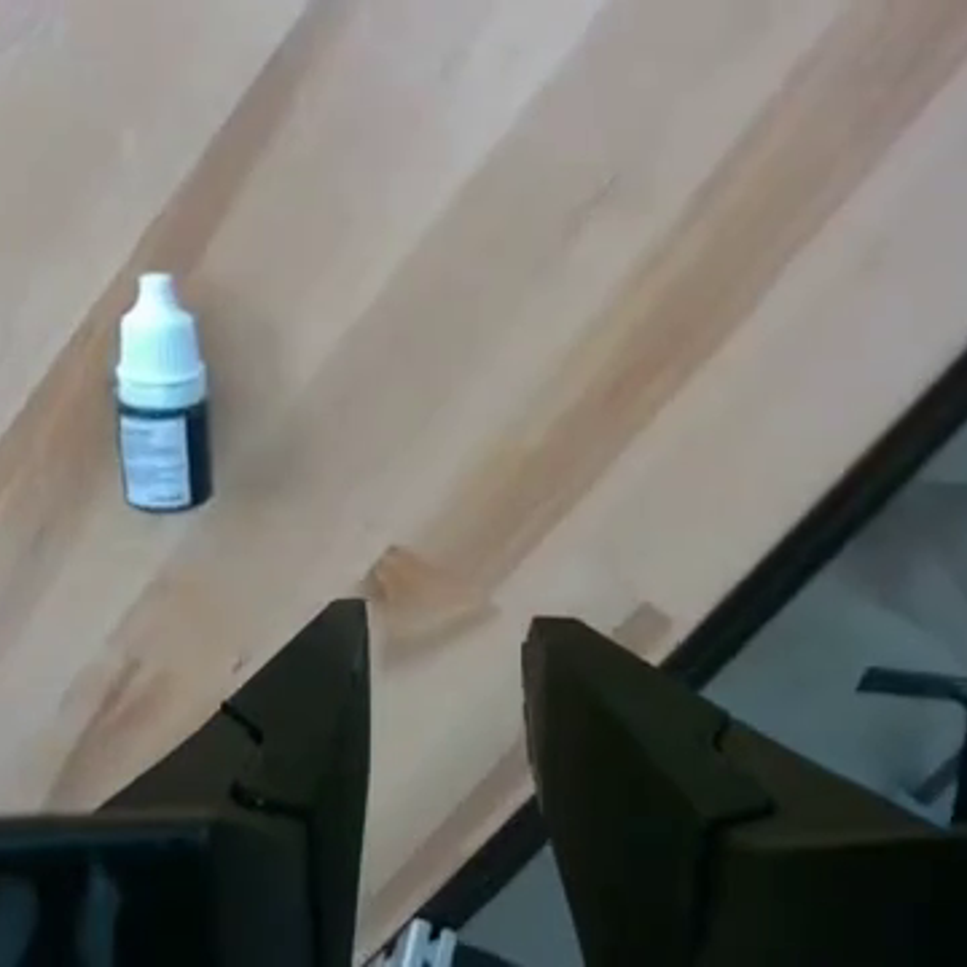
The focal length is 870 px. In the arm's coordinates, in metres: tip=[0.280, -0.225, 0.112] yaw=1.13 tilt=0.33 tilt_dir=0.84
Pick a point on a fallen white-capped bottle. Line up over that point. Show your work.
Fallen white-capped bottle: at (162, 396)
Going straight down, the gripper lands at: (286, 397)
Offset right in the image ≈ -0.027 m
Offset up in the image ≈ 0.008 m
Image right, in the arm's axes = (cos(yaw), sin(yaw)) = (cos(1.13), sin(1.13)) = (0.427, 0.904)
Image up, in the arm's axes = (-sin(yaw), cos(yaw)) = (-0.904, 0.427)
Move = offset right × image right + offset up × image up = -0.027 × (0.427, 0.904) + 0.008 × (-0.904, 0.427) = (-0.019, -0.021) m
Goal = tip + move = (0.280, -0.225) + (-0.019, -0.021) = (0.261, -0.246) m
Length of the move = √((-0.019)² + (-0.021)²) = 0.028 m
Lined up already (within 0.02 m)? 0.028 ≥ 0.02, so no
